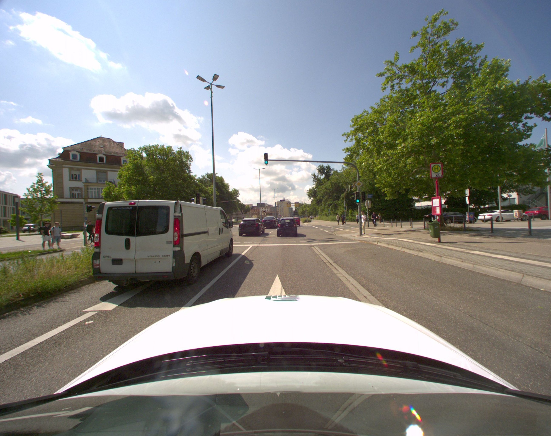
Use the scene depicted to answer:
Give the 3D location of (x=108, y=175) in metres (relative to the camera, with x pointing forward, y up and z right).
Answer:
(48.47, 9.66, -40.20)

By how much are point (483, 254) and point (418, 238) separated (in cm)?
393

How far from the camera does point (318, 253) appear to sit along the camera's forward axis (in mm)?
8718

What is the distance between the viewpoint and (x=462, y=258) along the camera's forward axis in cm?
549

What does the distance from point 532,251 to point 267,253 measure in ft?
27.3

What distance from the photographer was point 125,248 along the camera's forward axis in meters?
3.87

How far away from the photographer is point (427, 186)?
18.3 meters

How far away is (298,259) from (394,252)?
363 cm

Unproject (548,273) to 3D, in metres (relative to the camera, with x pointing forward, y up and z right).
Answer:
(3.99, -1.07, 5.21)

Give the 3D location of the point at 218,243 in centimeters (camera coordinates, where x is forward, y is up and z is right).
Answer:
(668, -84, -198)

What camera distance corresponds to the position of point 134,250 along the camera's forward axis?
3.88 metres

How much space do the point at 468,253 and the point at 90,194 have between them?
199 ft

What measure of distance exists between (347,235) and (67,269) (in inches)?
595

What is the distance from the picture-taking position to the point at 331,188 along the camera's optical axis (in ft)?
175

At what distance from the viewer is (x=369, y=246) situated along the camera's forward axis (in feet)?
32.0

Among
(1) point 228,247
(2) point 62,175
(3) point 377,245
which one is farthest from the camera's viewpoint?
(2) point 62,175

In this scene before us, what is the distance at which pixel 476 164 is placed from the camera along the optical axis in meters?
11.4

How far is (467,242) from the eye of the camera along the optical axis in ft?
26.2

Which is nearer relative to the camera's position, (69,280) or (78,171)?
(69,280)

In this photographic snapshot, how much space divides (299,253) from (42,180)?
146ft

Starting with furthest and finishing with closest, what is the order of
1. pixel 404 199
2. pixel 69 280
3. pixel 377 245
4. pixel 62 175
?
pixel 62 175, pixel 404 199, pixel 377 245, pixel 69 280

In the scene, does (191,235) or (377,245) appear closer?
(191,235)

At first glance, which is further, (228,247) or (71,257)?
(228,247)
